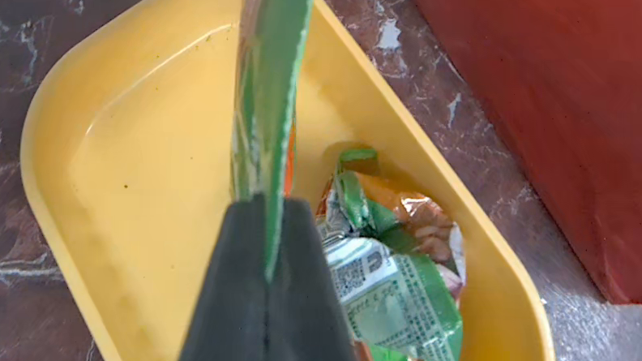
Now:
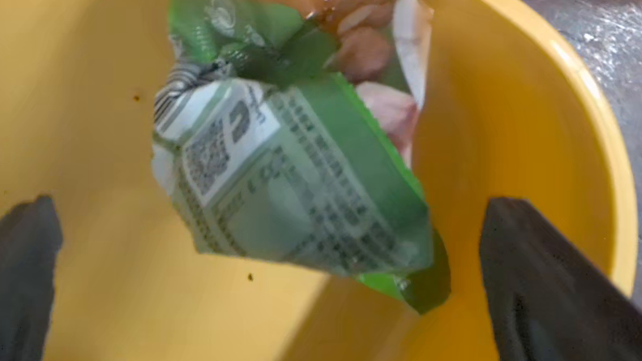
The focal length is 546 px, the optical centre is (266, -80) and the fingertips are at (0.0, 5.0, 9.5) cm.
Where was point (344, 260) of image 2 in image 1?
[419, 347]
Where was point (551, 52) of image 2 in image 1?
[529, 295]
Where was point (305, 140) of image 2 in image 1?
[408, 281]
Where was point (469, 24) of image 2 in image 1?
[483, 260]
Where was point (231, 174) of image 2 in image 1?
[364, 288]
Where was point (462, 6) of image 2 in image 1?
[482, 247]
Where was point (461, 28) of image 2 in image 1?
[477, 261]
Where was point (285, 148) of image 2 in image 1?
[398, 282]
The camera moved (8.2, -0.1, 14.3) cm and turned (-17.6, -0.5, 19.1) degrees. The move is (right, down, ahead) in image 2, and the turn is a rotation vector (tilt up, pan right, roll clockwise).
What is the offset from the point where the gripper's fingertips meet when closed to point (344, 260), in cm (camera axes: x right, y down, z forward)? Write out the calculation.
Same point in image 1: (419, 347)
Lens distortion: small, but non-square pixels can throw off triangulation
Estimated depth ≈ 9.9 cm
Right of the camera ≈ 1.4 cm
Down from the camera ≈ 5.8 cm
From the fingertips = (right, down, depth) - fingertips = (1.4, 5.8, 9.9) - (0.0, 5.0, 9.5) = (1.4, 0.8, 0.4) cm
Would closing now pinch that exact spot? yes
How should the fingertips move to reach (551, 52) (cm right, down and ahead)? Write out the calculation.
Same point in image 1: (529, 295)
Lens distortion: small, but non-square pixels can throw off triangulation
Estimated depth ≈ 12.8 cm
Right of the camera ≈ 6.7 cm
Down from the camera ≈ 2.9 cm
From the fingertips = (right, down, depth) - fingertips = (6.7, 2.9, 12.8) - (0.0, 5.0, 9.5) = (6.7, -2.1, 3.3) cm
Would closing now pinch that exact spot? no
